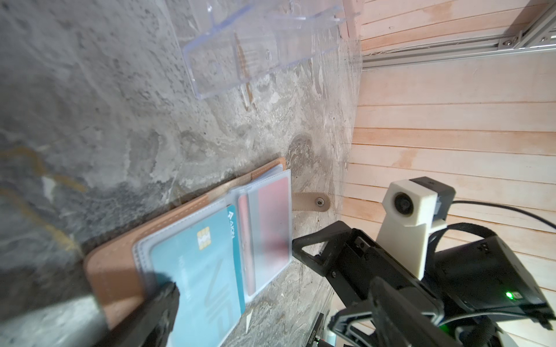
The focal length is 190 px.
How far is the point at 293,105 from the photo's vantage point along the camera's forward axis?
0.685ft

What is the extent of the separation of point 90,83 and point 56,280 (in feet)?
0.210

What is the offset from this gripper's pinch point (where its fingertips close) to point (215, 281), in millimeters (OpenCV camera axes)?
(-38, 13, 33)

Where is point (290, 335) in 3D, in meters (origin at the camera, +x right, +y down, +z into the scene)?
(0.028, 0.237, 0.311)

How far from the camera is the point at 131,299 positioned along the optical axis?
84mm

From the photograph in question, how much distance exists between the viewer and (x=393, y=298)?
7.6 centimetres

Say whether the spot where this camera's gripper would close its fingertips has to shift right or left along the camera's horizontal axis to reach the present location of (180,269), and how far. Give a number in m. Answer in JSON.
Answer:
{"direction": "left", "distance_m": 0.049}

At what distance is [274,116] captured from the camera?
0.580ft

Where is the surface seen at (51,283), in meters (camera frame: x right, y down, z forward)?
(-0.074, 0.033, 0.065)

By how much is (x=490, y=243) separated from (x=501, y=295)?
0.039 meters

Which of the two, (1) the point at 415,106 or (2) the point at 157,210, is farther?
(1) the point at 415,106

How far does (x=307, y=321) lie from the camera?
0.405 meters

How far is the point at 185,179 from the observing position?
105 millimetres

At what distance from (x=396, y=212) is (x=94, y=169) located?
210 millimetres

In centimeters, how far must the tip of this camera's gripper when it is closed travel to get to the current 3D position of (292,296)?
23.4

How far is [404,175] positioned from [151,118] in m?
0.734

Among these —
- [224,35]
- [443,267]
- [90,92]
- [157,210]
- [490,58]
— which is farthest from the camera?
[490,58]

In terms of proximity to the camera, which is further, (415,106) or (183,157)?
(415,106)

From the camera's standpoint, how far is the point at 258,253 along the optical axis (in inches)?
6.71

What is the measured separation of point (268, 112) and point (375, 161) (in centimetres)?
62.0

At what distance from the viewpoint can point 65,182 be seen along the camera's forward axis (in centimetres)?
6.5

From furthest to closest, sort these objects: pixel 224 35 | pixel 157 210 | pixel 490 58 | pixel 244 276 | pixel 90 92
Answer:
pixel 490 58 → pixel 244 276 → pixel 224 35 → pixel 157 210 → pixel 90 92

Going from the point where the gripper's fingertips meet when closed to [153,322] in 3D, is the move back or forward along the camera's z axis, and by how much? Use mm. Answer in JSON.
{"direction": "back", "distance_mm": 20}

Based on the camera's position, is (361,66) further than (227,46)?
Yes

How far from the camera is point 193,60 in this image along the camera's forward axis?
0.323 ft

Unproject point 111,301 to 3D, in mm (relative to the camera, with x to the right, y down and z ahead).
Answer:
(-65, 47, 78)

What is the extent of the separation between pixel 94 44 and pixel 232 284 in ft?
0.473
